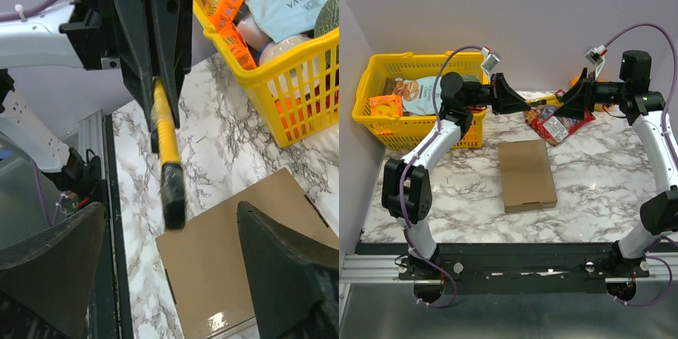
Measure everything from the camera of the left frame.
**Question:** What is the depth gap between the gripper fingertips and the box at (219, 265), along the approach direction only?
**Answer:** 84 millimeters.

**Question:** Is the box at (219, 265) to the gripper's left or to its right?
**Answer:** Right.

